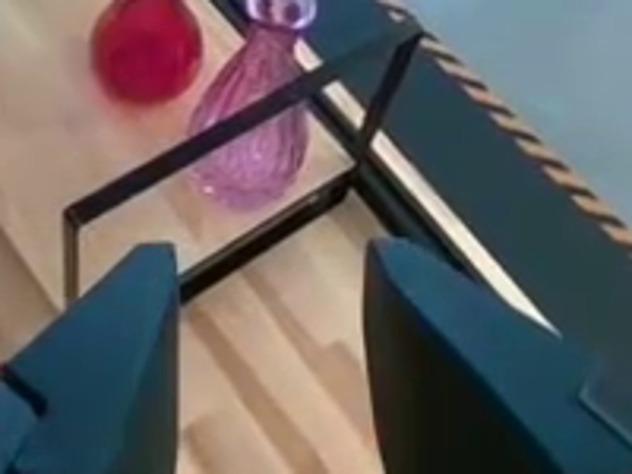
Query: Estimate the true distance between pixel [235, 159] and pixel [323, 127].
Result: As the crow flies, pixel [235, 159] to pixel [323, 127] is 0.068 meters.
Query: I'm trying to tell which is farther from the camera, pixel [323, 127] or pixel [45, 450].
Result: Of the two, pixel [323, 127] and pixel [45, 450], the farther is pixel [323, 127].
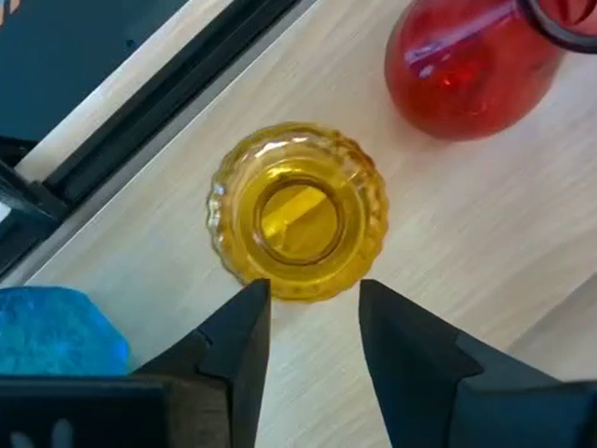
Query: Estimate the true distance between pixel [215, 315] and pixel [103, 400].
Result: As the crow flies, pixel [215, 315] to pixel [103, 400] is 0.048 meters.
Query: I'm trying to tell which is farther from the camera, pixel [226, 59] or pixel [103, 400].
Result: Of the two, pixel [226, 59] and pixel [103, 400], the farther is pixel [226, 59].
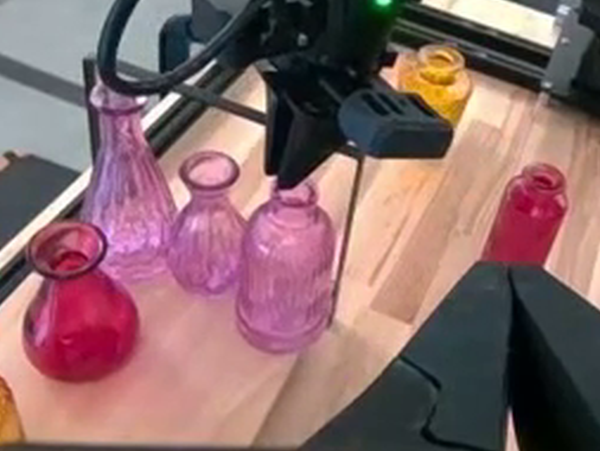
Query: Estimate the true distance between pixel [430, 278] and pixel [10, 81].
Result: As the crow flies, pixel [430, 278] to pixel [10, 81] is 1.750 meters.
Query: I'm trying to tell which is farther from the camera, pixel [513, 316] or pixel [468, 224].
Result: Of the two, pixel [513, 316] and pixel [468, 224], the farther is pixel [468, 224].
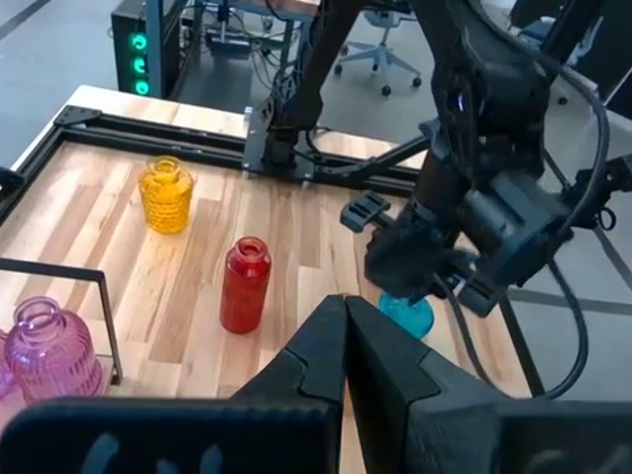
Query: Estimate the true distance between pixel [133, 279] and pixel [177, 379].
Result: As the crow flies, pixel [133, 279] to pixel [177, 379] is 0.154 meters.
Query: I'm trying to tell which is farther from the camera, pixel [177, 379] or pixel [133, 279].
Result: Of the two, pixel [177, 379] and pixel [133, 279], the farther is pixel [133, 279].
